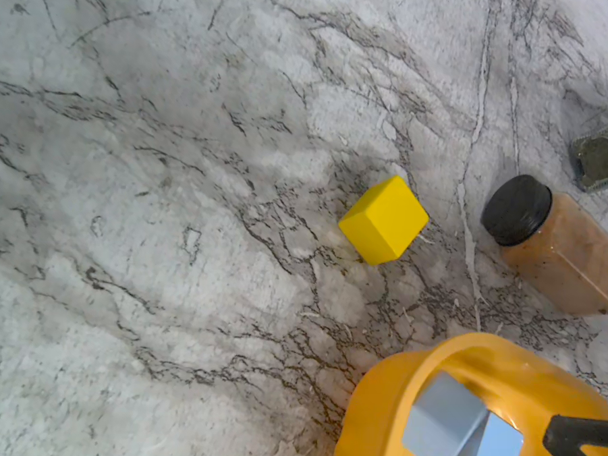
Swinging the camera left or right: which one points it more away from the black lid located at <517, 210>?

left

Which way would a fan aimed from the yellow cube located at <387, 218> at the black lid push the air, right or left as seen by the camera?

right

